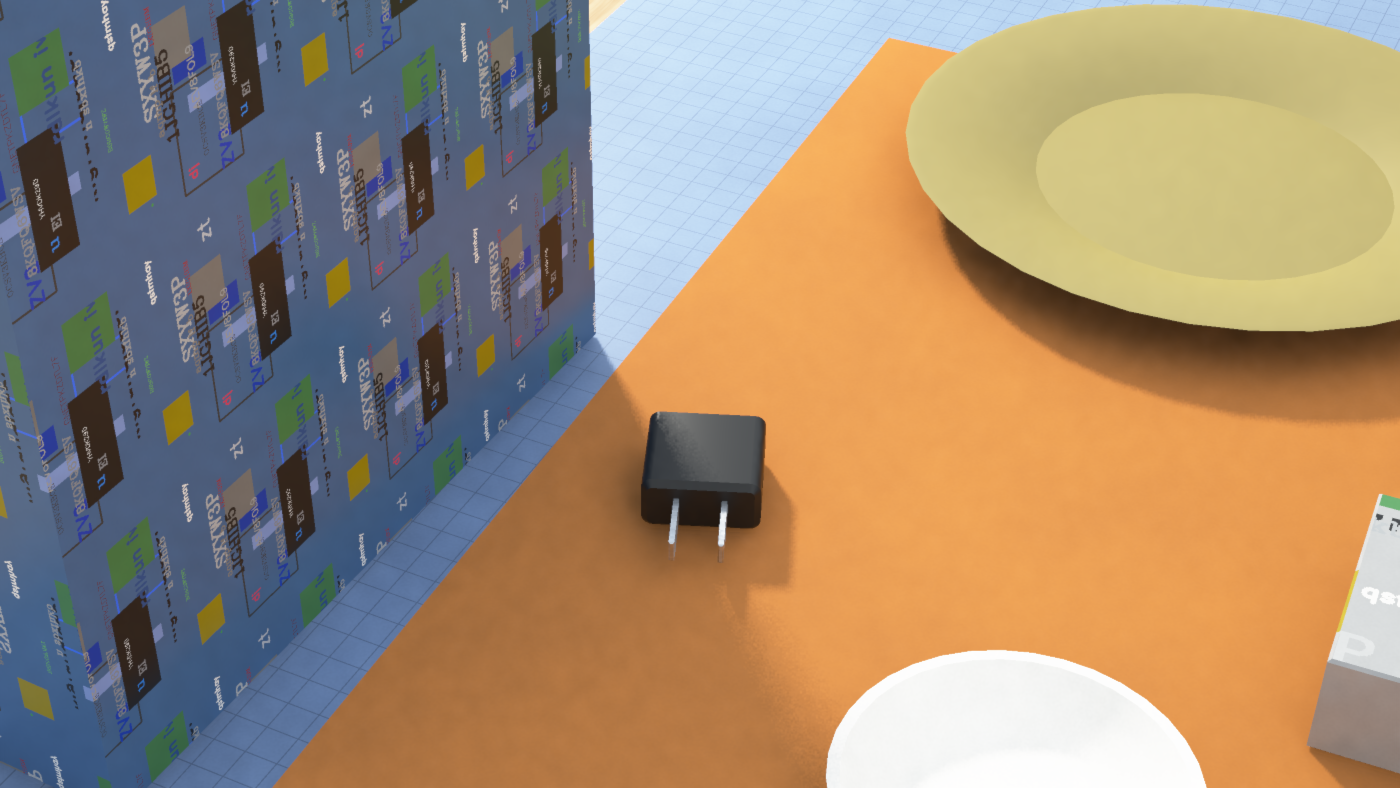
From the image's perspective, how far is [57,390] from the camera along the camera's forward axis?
17.58 inches

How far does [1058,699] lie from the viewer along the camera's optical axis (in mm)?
532

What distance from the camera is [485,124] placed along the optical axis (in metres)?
0.569

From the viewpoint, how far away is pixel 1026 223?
0.696 m

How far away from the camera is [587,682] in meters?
0.549

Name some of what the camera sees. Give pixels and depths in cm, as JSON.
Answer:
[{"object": "plate", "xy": [1177, 162], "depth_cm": 73.9}]

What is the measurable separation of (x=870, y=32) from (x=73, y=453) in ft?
1.419

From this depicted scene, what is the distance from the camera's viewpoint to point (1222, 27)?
2.604ft

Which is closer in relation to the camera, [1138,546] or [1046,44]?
[1138,546]

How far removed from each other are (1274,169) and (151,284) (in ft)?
1.346

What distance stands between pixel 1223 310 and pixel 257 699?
0.300m

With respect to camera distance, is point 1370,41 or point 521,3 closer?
point 521,3

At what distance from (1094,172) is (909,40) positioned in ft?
0.364

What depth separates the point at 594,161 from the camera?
744 mm

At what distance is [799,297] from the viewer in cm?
68.2

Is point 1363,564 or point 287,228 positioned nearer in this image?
point 287,228

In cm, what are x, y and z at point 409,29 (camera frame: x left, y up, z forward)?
(6.8, 8.5, 52.3)

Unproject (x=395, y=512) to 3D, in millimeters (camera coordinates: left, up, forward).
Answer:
(80, -31, 587)
